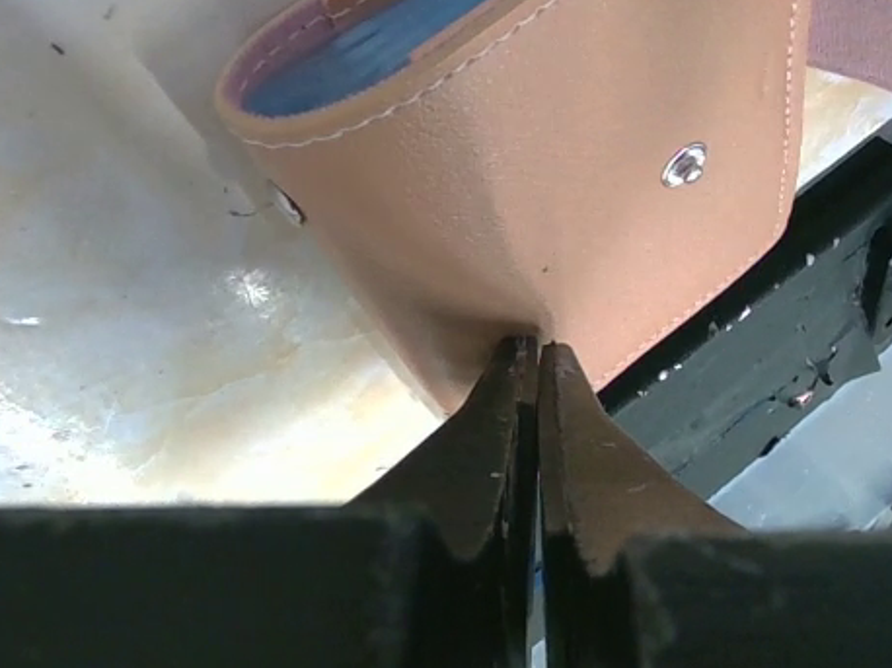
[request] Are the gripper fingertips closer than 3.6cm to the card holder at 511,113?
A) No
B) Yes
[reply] A)
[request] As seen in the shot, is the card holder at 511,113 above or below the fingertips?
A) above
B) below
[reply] A)
